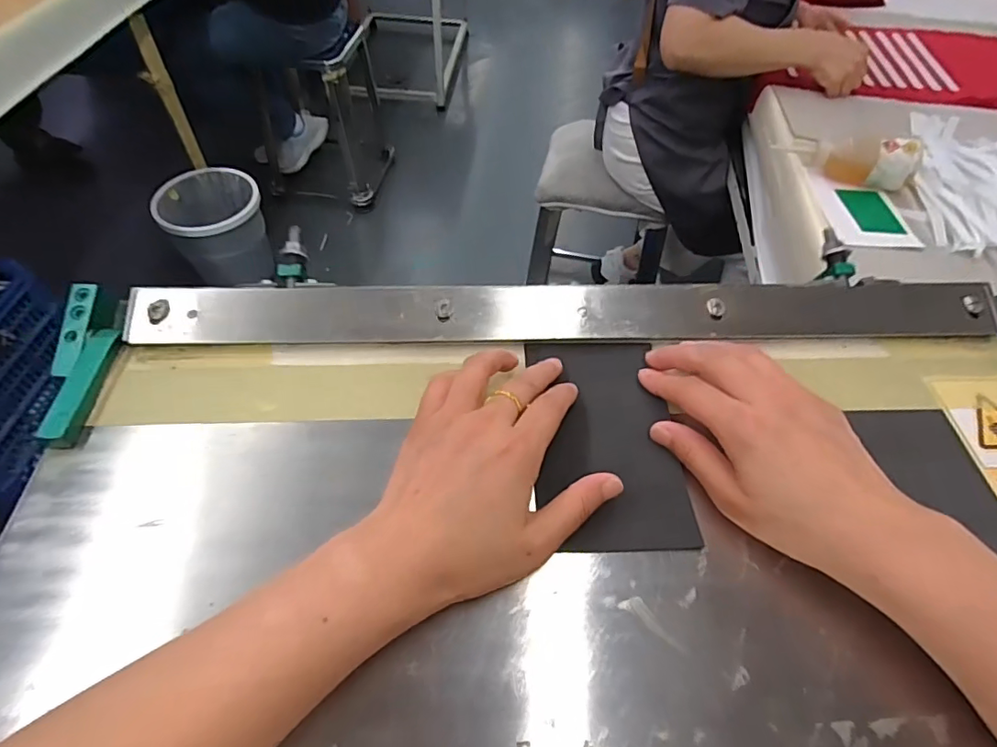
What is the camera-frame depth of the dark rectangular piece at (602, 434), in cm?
31.4
